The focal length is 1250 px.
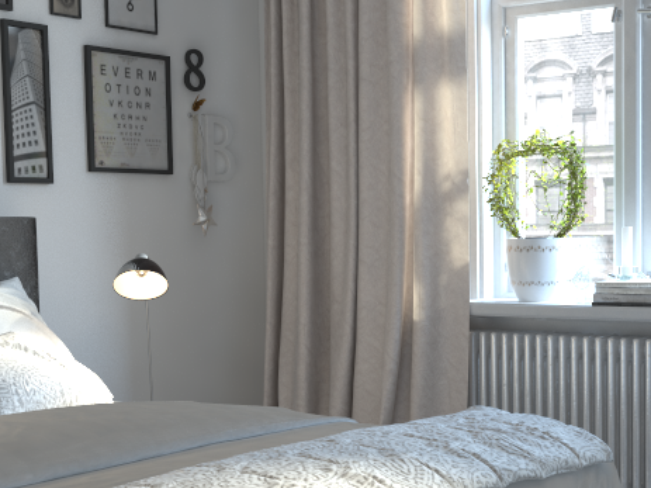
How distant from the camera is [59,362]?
11.0ft

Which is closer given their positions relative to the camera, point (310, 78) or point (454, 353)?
point (454, 353)

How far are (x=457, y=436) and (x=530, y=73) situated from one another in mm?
2191

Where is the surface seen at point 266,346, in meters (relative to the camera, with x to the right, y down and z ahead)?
(-0.21, 0.37, 4.48)

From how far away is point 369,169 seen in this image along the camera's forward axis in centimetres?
425

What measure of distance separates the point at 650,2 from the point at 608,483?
197 cm

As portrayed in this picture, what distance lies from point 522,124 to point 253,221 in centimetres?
116

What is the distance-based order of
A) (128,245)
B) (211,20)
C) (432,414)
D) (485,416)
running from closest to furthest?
(485,416) < (432,414) < (128,245) < (211,20)

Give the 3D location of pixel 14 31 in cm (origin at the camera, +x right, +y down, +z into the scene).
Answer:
(-96, -66, 406)

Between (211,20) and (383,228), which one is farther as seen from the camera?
(211,20)

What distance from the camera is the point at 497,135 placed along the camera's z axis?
170 inches

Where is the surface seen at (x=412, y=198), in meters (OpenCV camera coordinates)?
(0.29, -0.15, 4.21)

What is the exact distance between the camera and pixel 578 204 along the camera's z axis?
4009 mm

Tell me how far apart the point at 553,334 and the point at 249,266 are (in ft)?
4.51

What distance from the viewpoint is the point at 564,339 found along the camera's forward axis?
3909 millimetres

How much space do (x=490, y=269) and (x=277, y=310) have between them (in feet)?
2.57

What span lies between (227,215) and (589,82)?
147 cm

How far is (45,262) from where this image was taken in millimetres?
4142

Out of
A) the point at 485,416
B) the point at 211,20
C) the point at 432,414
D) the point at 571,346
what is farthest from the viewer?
the point at 211,20

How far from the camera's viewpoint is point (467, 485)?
2123mm

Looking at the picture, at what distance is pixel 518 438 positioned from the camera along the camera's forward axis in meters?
2.42

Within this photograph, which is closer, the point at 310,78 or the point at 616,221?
the point at 616,221

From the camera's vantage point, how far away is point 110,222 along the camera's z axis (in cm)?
435
